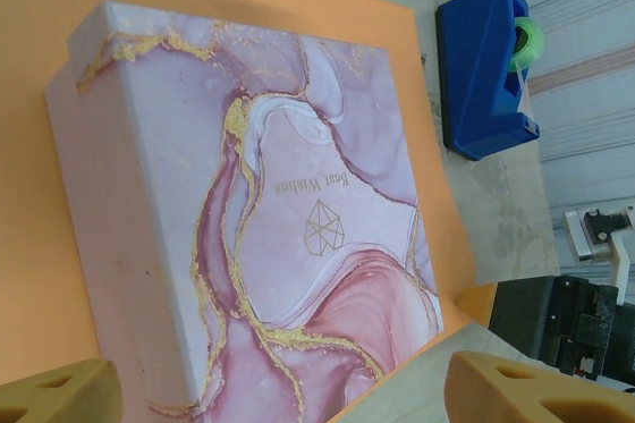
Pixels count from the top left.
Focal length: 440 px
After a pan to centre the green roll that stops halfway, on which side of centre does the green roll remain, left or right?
right
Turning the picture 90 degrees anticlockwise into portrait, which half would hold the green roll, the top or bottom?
top
